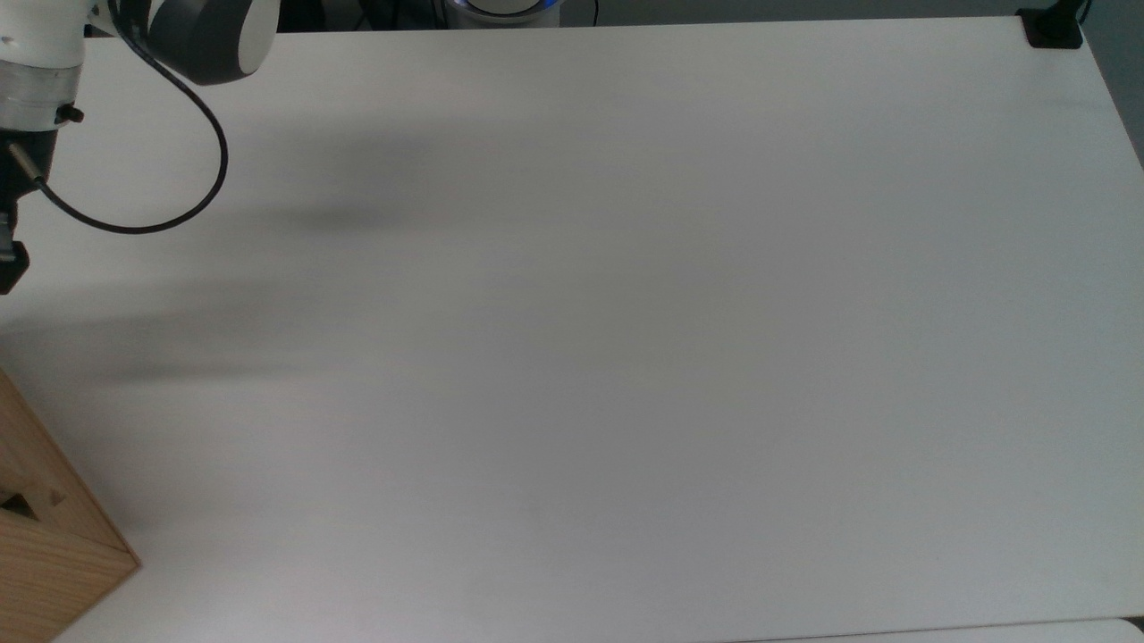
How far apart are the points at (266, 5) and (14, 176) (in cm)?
21.0
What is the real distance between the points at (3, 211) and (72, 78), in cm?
10.8
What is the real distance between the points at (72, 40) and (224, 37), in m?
0.09
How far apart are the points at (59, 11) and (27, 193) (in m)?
0.14
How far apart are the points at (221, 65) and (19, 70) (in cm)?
12.5
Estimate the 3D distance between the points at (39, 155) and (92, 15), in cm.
10.8
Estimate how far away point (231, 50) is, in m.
0.57
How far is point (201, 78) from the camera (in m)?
0.59
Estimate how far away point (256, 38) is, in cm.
58.3
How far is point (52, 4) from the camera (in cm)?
49.5
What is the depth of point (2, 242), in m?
0.56
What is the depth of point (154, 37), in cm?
56.8
